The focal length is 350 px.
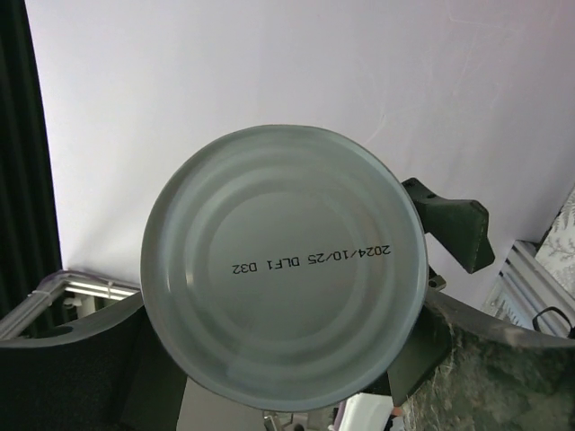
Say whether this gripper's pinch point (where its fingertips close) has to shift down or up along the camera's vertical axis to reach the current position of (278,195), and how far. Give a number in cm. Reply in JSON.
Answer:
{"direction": "up", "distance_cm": 2.5}

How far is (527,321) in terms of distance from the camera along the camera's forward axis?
59.2 cm

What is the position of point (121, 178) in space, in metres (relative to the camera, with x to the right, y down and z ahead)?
(-0.330, -0.081, 0.682)

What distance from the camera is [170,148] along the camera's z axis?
64.4 cm

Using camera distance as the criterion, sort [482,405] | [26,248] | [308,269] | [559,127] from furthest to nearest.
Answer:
[26,248] → [559,127] → [308,269] → [482,405]

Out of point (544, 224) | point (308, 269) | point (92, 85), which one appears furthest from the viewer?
point (544, 224)

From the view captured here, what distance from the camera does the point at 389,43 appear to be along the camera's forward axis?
534 millimetres

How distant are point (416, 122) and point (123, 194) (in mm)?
566

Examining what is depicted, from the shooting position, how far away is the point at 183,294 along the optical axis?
0.09 meters

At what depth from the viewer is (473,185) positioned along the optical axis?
2.056ft

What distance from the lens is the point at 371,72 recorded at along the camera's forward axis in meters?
0.56

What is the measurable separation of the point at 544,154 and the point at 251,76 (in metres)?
0.51

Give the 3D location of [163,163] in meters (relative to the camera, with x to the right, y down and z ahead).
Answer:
(-0.240, -0.105, 0.659)

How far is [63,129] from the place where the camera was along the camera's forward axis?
2.134 feet

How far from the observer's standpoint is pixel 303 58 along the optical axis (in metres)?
0.55

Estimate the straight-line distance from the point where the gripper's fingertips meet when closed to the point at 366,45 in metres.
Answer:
0.50

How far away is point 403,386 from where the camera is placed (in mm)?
108

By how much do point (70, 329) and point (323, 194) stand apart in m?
0.07

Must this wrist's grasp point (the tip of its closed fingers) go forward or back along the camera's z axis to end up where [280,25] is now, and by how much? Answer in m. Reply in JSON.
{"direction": "forward", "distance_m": 0.385}

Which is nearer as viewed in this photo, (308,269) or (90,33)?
(308,269)

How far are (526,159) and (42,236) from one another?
255.6cm

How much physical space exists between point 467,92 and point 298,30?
0.28 meters

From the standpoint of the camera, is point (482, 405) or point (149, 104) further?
point (149, 104)

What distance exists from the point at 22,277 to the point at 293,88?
95.13 inches

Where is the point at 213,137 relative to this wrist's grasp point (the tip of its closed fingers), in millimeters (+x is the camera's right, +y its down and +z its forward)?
(-137, -164, 477)

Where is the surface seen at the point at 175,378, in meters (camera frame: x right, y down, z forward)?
(-0.035, 0.049, 0.107)
